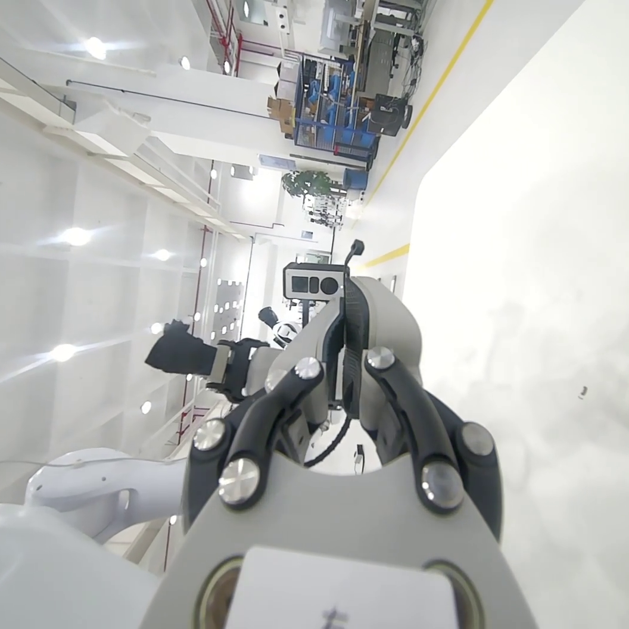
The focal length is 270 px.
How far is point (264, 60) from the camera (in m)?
6.047
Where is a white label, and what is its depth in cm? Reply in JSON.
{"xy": [350, 588], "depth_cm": 4.3}
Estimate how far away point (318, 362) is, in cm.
8.9
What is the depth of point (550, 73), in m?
0.297
